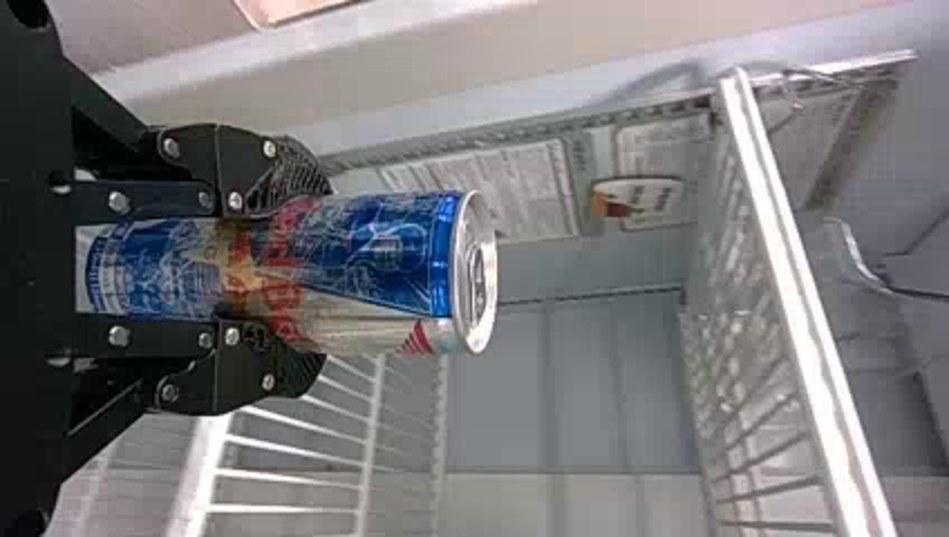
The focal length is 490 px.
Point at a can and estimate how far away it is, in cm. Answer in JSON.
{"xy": [363, 271], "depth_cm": 14.6}
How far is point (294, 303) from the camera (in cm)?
15.3
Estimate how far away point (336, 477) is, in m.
0.567
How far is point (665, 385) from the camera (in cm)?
52.9
